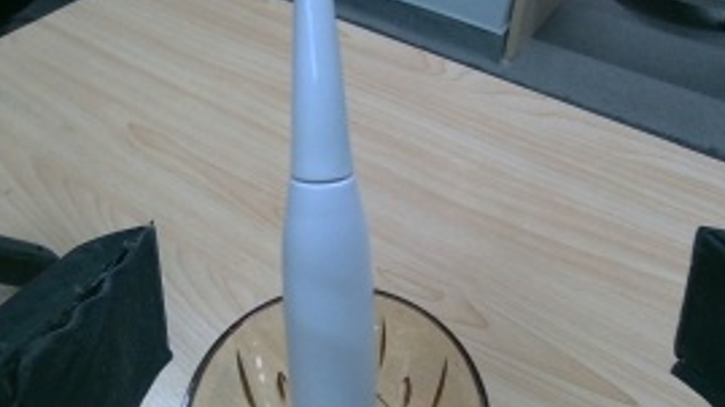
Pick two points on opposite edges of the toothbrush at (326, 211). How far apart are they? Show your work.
Real span ≈ 1.9 cm
Endpoints: (288, 214), (363, 210)
Span in the image = √((363 − 288)² + (214 − 210)²) = 75 px
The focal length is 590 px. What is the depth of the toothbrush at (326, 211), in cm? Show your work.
Distance = focal length × real span ÷ span in the image = 590 × 1.9 ÷ 75 = 14.9 cm
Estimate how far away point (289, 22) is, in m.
0.462
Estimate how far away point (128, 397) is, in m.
0.079
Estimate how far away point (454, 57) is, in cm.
148.7
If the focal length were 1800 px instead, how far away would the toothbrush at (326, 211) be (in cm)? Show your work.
Distance = focal length × real span ÷ span in the image = 1800 × 1.9 ÷ 75 = 45.6 cm
